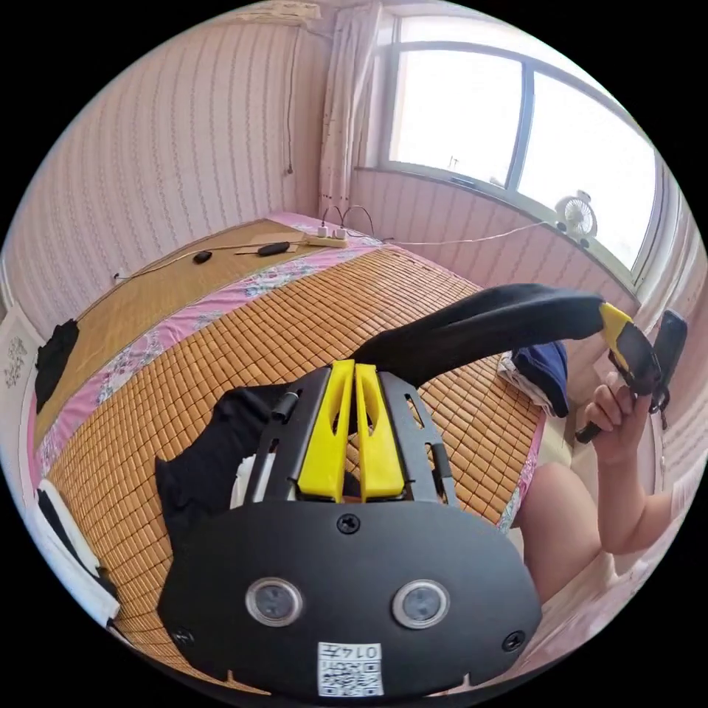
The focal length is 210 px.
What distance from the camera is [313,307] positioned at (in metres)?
0.55

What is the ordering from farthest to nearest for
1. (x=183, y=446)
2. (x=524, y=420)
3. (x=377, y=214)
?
(x=377, y=214)
(x=524, y=420)
(x=183, y=446)

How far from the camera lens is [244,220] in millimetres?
1112

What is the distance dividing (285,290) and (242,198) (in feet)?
3.61

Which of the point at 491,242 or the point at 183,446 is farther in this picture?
the point at 491,242

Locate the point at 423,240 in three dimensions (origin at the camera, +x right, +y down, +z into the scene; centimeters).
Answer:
(44.8, -82.0, 122.4)

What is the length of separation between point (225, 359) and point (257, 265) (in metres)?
0.47

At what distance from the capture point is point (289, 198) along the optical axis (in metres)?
1.22

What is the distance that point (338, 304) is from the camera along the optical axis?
1.872 ft

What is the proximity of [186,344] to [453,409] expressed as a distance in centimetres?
66.4

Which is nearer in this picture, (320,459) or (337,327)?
(320,459)

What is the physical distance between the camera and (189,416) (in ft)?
1.07

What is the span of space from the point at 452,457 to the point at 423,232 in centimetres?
136.9

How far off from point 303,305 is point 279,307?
0.07m

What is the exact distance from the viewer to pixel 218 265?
703 mm

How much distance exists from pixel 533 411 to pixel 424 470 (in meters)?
0.53

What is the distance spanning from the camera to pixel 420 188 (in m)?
0.99

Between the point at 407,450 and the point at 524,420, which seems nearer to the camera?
the point at 407,450

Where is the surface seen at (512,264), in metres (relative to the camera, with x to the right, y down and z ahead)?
(0.904, -0.568, 0.924)

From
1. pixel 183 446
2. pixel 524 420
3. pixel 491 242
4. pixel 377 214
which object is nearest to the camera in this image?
pixel 183 446

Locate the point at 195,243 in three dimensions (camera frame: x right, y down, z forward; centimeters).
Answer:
(-98.0, -71.3, 89.7)

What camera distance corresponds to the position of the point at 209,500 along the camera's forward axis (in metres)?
0.24

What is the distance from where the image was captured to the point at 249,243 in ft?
2.75
